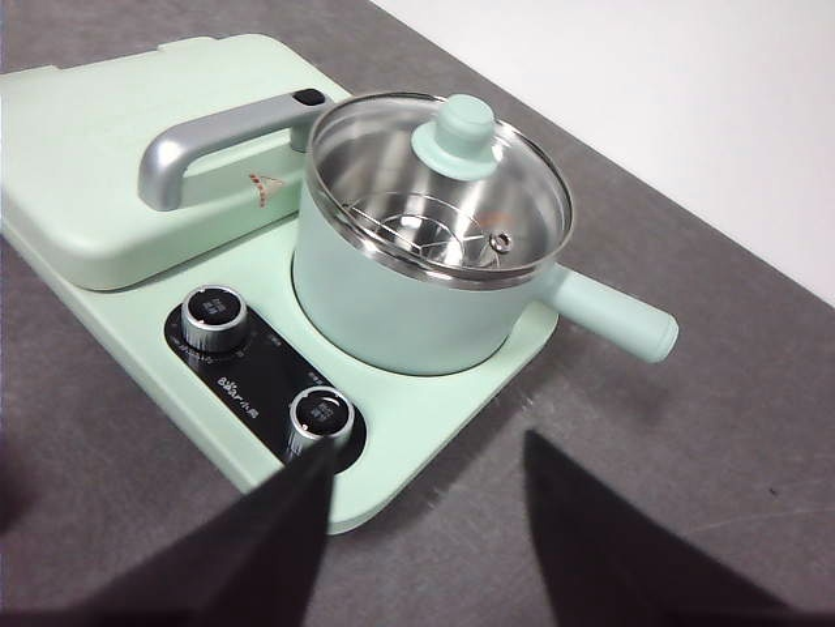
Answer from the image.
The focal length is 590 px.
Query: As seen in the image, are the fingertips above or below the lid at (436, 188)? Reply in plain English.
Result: In the image, the fingertips are below the lid at (436, 188).
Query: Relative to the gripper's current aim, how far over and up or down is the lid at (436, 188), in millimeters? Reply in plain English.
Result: 4mm to the right and 16mm up, roughly.
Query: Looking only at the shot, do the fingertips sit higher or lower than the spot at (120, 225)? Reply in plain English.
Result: The fingertips are lower in the shot.
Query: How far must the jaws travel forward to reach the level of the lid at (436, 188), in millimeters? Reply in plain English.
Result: That'd be 233mm.
